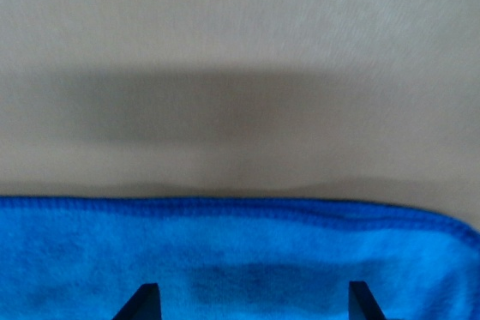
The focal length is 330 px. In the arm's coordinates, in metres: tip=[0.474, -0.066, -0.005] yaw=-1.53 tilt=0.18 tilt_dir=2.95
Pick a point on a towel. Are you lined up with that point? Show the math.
Towel: at (252, 274)
Going straight down, the gripper lands at: (254, 289)
Offset right in the image: about -0.001 m
Offset up in the image: about 0.008 m
Image right, in the arm's axes = (cos(yaw), sin(yaw)) = (cos(-1.53), sin(-1.53)) = (0.041, -0.999)
Image up, in the arm's axes = (-sin(yaw), cos(yaw)) = (0.999, 0.041)
Move = offset right * image right + offset up * image up = -0.001 * (0.041, -0.999) + 0.008 * (0.999, 0.041) = (0.008, 0.001) m
Target = tip + move = (0.474, -0.066) + (0.008, 0.001) = (0.482, -0.065) m
Length of the move = sqrt(0.008^2 + 0.001^2) = 0.008 m
Lined up (within 0.02 m)? 0.008 < 0.02, so yes
